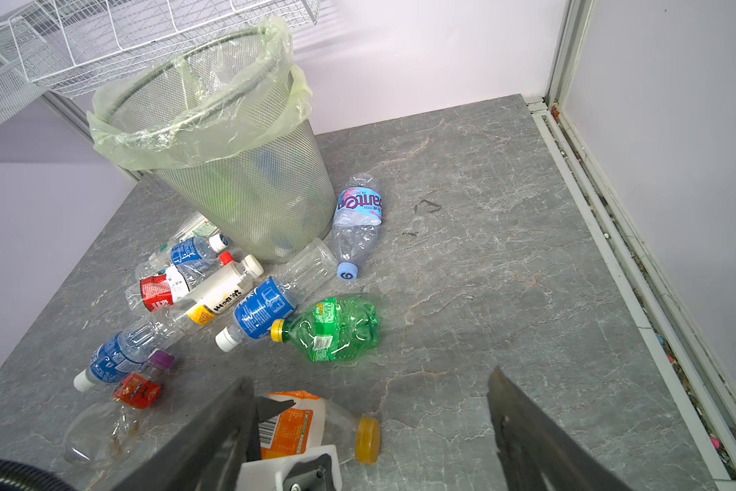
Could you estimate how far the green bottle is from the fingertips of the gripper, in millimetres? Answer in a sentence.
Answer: Measured from the fingertips, the green bottle is 310 millimeters away.
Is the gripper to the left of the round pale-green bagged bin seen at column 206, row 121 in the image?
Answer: No.
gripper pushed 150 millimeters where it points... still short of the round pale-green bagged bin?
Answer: Yes.
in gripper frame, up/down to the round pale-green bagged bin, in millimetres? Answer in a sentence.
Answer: Looking through the wrist camera, the vertical separation between the gripper's forward line and the round pale-green bagged bin is 56 millimeters up.
